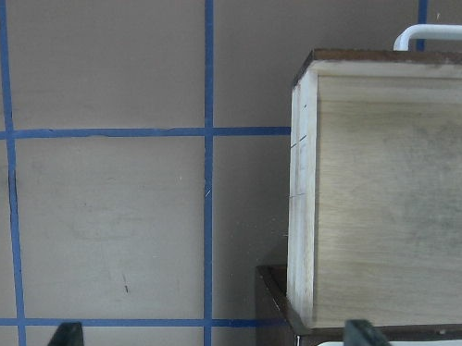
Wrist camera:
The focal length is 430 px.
- Along the gripper's forward direction, how far do the fingertips have left to the handle?
[A] 42.2 cm
[B] 24.8 cm
- [B] 24.8 cm
- Using the camera on the wrist, should the hand be nudged up or down to point right at the handle?
[A] up
[B] down
- [A] up
- How far do I shift left or right to line up with the handle?
[A] left: 18.4 cm
[B] right: 18.4 cm
- [B] right: 18.4 cm
